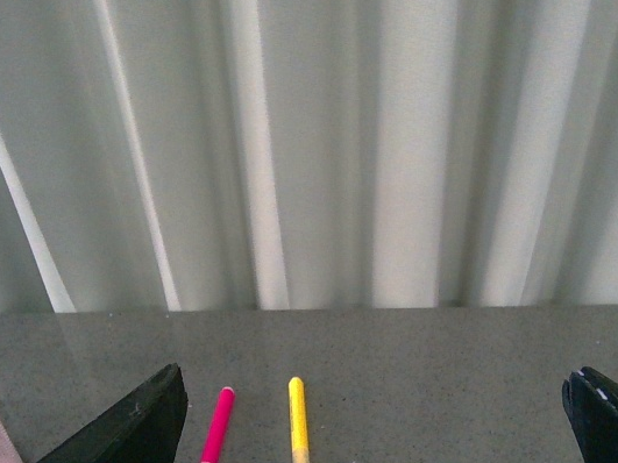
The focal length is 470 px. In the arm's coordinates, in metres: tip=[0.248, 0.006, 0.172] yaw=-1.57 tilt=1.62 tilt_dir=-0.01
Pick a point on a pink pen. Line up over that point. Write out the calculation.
Pink pen: at (212, 446)
Where the gripper would land: below the image
Gap right in the image: about -0.126 m
Gap up in the image: about 0.234 m
Image right, in the arm's axes = (cos(yaw), sin(yaw)) = (cos(-1.57), sin(-1.57)) = (0.001, -1.000)
Image up, in the arm's axes = (-sin(yaw), cos(yaw)) = (1.000, 0.001)
Move = gap right * image right + gap up * image up = -0.126 * (0.001, -1.000) + 0.234 * (1.000, 0.001) = (0.234, 0.126) m
New position = tip + move = (0.248, 0.006) + (0.234, 0.126) = (0.482, 0.132) m
Distance to move = sqrt(0.234^2 + 0.126^2) = 0.266 m
Lined up before moving (within 0.02 m)? 0.266 >= 0.02, so no
